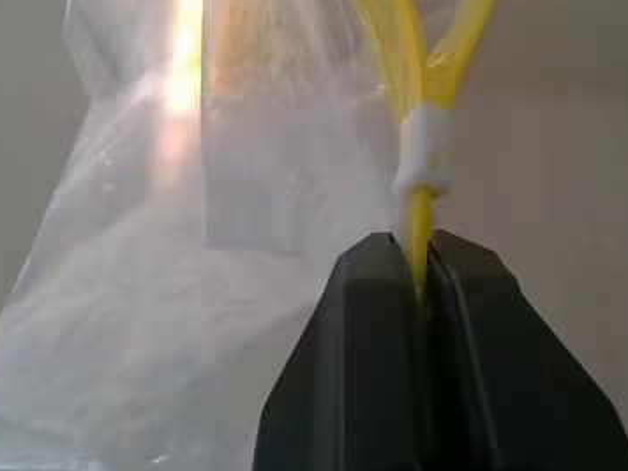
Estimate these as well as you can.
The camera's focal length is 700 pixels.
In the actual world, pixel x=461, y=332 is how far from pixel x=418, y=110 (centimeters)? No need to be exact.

3 cm

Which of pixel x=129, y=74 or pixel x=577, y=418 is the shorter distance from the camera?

pixel x=577, y=418

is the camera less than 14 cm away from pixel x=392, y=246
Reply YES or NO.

YES

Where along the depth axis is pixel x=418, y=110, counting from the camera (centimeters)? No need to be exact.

9 cm

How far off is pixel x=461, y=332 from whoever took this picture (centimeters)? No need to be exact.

7 cm

